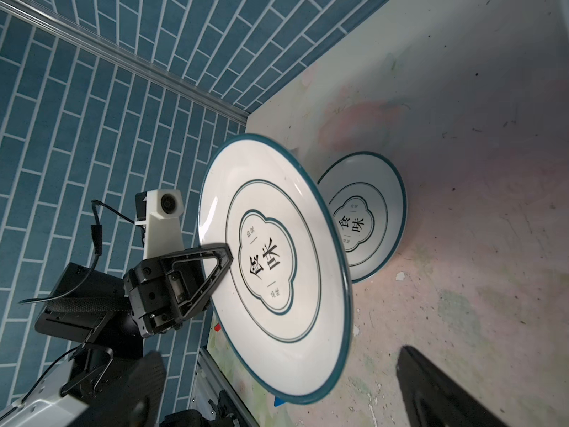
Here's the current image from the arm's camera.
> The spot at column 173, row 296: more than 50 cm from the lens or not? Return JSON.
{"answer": false}
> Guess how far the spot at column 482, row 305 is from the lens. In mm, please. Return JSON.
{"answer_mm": 227}
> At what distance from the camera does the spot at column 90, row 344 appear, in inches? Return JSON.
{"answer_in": 9.6}
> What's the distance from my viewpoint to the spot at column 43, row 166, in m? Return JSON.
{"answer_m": 0.559}
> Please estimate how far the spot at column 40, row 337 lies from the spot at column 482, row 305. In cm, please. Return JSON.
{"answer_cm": 84.6}
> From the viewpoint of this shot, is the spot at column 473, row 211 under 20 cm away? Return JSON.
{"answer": false}
